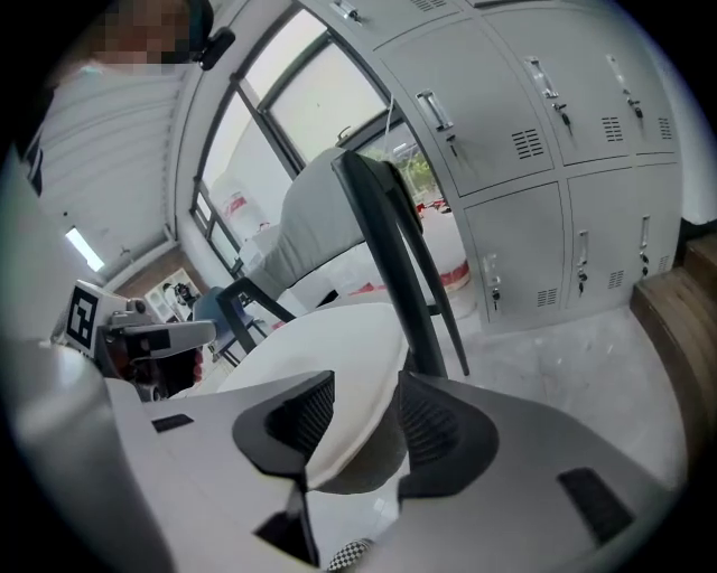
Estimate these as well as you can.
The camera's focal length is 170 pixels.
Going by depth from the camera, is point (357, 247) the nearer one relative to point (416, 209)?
no

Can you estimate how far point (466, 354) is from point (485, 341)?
3.6 inches

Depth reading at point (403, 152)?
38.1 inches

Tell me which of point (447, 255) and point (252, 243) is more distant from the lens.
point (252, 243)

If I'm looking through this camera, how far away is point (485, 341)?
22.3 inches

